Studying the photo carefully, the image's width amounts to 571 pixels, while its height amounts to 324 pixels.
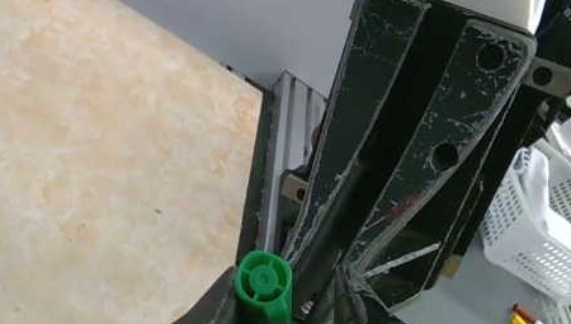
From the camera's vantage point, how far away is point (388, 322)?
10.8cm

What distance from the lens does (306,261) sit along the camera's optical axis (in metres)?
0.162

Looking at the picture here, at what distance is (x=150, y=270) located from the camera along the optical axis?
1.476 ft

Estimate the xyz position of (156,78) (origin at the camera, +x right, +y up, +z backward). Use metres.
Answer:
(-0.144, 0.093, -0.625)

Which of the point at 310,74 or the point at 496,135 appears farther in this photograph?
the point at 310,74

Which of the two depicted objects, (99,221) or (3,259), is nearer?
(3,259)

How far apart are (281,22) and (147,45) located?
192mm

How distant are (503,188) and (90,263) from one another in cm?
63.2

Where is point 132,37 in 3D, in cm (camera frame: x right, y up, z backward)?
(-17.6, 14.2, -64.6)

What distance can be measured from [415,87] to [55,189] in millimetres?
351

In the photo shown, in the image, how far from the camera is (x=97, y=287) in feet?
1.344

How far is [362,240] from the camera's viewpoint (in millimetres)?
160

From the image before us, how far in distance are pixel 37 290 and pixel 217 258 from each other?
167mm

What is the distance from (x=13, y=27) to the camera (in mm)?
536

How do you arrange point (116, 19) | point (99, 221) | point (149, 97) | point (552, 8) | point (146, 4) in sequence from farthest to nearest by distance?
point (146, 4) → point (116, 19) → point (149, 97) → point (99, 221) → point (552, 8)

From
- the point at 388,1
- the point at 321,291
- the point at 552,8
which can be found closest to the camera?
the point at 321,291

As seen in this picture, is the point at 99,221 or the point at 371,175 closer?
the point at 371,175

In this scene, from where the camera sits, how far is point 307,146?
721mm

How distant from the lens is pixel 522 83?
0.188 meters

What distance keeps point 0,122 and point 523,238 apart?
69.9 centimetres

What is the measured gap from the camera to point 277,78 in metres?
0.812

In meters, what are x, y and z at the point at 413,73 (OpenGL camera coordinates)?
(0.042, 0.029, -0.185)

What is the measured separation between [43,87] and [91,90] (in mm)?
48
